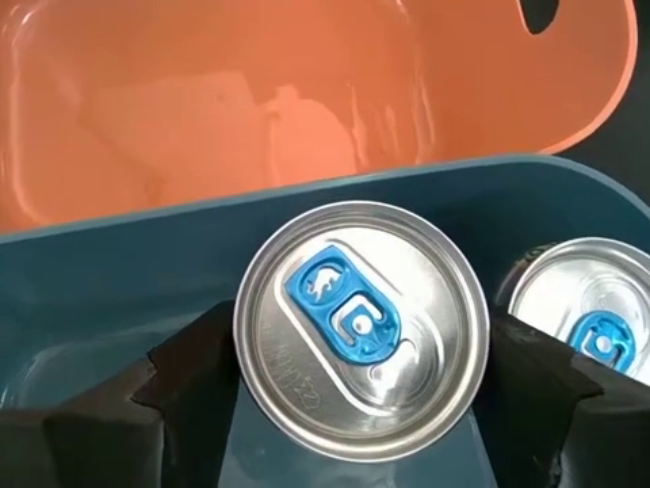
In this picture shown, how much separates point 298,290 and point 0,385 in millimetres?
184

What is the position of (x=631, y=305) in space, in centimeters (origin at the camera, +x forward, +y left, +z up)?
(11.2, -7.5, -1.5)

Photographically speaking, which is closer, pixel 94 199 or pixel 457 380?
pixel 457 380

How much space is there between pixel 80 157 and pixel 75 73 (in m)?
0.052

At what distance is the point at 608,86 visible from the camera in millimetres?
150

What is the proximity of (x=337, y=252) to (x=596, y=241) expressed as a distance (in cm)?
6.7

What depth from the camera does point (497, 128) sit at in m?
0.206

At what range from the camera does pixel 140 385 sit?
0.062 metres

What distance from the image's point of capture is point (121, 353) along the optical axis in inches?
8.42

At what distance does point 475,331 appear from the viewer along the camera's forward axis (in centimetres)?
8.9

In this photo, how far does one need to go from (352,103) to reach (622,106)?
17.8cm

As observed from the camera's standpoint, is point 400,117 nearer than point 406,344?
No

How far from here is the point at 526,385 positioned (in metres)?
0.073

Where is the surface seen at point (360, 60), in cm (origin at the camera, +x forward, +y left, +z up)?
(26.8, -2.1, 11.1)

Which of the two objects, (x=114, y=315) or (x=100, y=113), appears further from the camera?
(x=100, y=113)

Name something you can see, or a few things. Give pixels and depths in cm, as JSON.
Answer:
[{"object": "smooth blue bin", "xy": [19, 305], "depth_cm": 15.6}, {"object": "round silver-topped can", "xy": [362, 326], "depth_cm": 9.3}]

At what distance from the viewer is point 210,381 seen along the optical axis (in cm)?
8.0

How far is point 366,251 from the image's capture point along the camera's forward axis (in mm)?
99
